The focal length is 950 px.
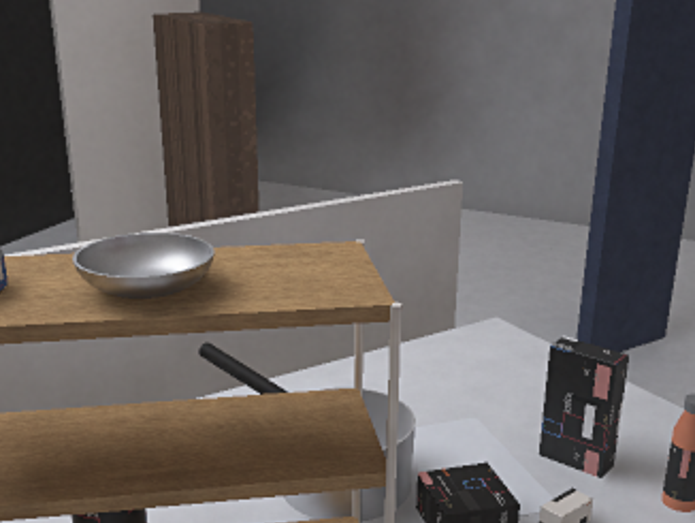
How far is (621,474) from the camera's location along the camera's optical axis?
3.962ft

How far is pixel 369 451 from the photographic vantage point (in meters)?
0.906

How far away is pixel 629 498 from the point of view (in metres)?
1.156

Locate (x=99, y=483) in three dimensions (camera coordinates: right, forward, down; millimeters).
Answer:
(-225, 851, 201)

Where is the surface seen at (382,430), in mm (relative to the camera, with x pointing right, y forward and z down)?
(46, 1228, 221)

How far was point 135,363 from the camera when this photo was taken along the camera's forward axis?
148.1 cm

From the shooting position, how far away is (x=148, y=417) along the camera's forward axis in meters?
0.969

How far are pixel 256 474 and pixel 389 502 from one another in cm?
12.7

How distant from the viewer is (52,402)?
1.421m

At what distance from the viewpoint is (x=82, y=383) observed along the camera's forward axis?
56.68 inches

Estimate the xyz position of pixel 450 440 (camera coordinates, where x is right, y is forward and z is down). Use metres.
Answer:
(0.143, 1.287, 0.247)

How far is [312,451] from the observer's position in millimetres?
905

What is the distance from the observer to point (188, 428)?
37.33 inches
